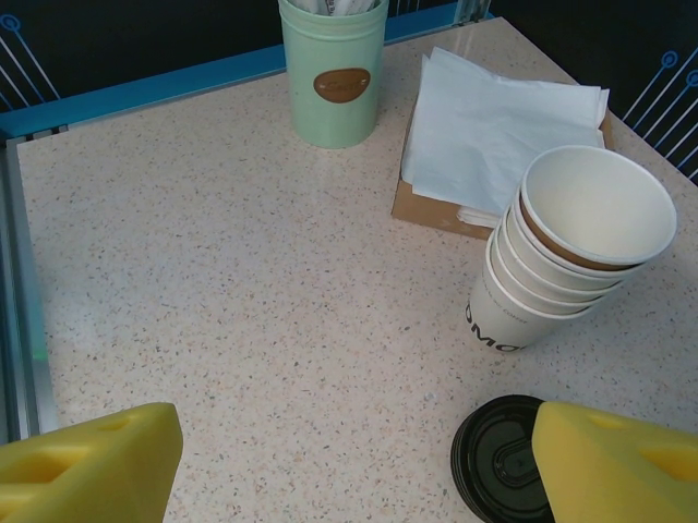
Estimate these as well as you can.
Q1. depth from camera for the spot at pixel (301,298)
Give it in metres. Roughly is fine.
A1. 0.40 m

Q2. Compare the depth of the spot at pixel (371,505) and the spot at pixel (627,135). Which is farther?
A2. The spot at pixel (627,135)

Q3. From the camera, how far is the spot at pixel (79,216)? Give it in metres. Roughly is fine.
A3. 0.44 m

Q4. Compute the depth of the spot at pixel (387,436) in camera coordinates. Give it in metres. Roughly is fine.
A4. 0.34 m

Q5. Distance of the spot at pixel (64,191) from the lens? Give it in metres. Roughly is fine.
A5. 0.46 m

